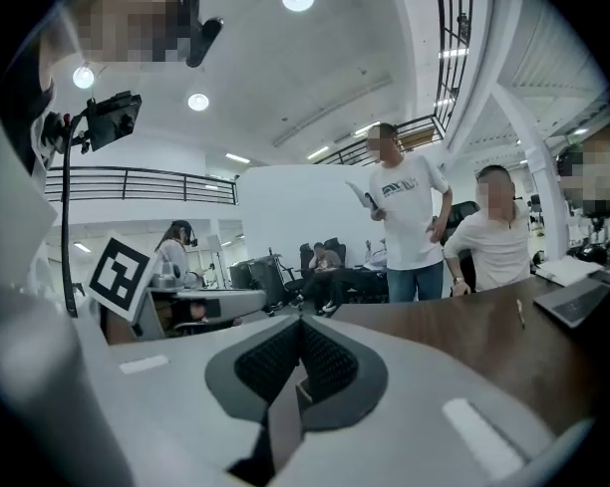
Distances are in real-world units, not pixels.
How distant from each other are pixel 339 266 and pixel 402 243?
148.3cm

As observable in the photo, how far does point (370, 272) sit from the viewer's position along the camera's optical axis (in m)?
1.826

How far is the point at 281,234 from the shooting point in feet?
10.777

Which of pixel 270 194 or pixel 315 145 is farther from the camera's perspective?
pixel 315 145

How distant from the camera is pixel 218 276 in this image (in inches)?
133.90

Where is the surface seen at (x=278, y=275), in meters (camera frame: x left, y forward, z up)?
(0.531, 2.961, -0.642)

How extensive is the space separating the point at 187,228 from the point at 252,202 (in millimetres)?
2834

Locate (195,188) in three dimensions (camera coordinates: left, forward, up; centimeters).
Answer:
(301.5, 348.5, 150.3)

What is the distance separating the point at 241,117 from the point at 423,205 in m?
6.145

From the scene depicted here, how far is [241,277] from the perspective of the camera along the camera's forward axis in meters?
3.316

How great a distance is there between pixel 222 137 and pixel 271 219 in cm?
417.2

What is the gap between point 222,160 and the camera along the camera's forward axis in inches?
204.76

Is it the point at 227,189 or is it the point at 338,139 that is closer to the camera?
the point at 227,189

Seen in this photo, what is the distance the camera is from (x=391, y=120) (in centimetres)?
451.9

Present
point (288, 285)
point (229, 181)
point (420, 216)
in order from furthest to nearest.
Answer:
1. point (229, 181)
2. point (288, 285)
3. point (420, 216)

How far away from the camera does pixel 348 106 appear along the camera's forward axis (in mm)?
4206

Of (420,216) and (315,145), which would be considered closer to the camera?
(420,216)

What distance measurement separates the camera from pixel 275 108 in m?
4.078

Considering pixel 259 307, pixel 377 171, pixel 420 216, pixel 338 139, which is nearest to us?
pixel 259 307

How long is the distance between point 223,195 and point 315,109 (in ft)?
14.680

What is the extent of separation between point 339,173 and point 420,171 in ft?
6.775

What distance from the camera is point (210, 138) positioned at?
13.622ft

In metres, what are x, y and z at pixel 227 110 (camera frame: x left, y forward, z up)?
(2.580, 3.655, 4.422)
